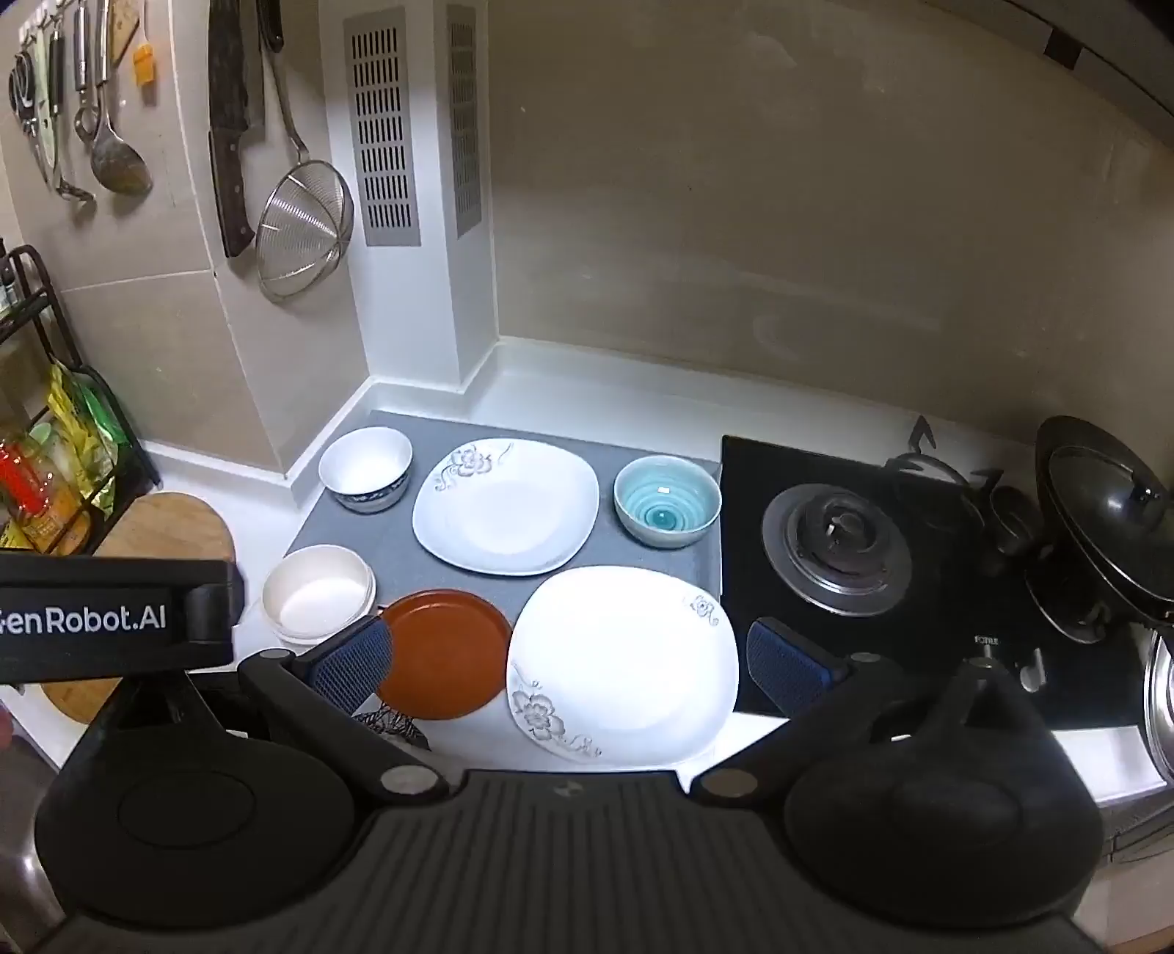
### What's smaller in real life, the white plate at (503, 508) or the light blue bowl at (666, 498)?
light blue bowl

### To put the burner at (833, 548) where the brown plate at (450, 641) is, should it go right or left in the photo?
left

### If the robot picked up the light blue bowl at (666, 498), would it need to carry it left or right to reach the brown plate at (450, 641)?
left

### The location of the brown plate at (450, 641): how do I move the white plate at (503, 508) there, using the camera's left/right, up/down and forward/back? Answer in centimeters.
3.9 to the left, 12.6 down and 12.6 back

